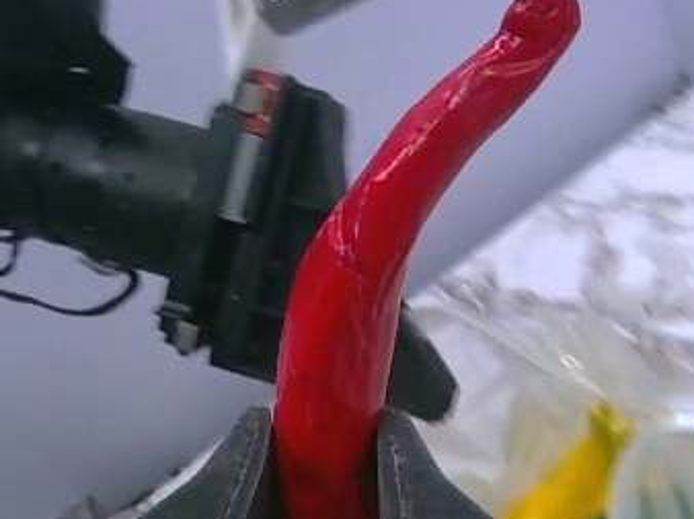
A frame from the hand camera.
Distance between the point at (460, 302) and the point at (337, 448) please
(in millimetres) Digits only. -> 596
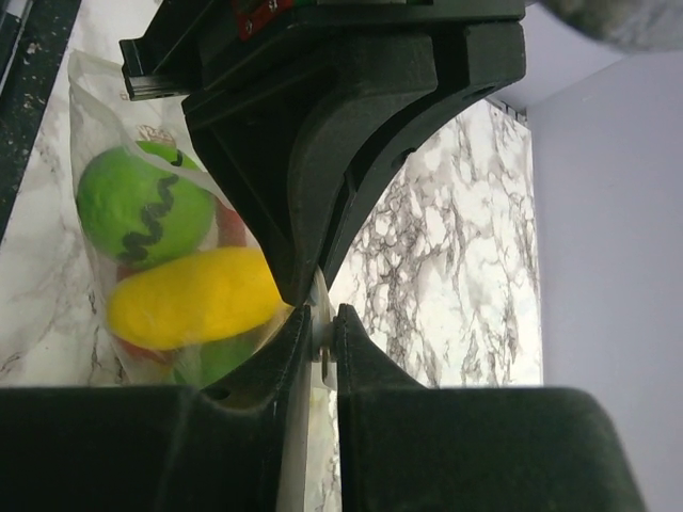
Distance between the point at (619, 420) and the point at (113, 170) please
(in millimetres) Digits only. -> 677
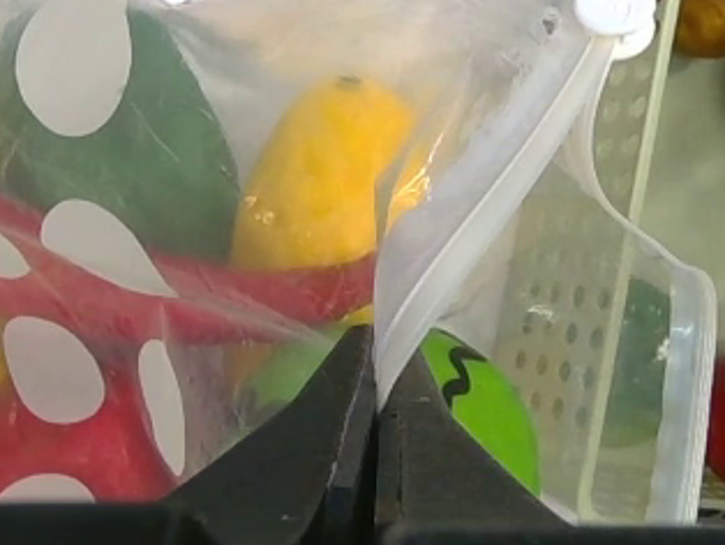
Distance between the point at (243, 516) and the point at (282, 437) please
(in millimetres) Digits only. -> 22
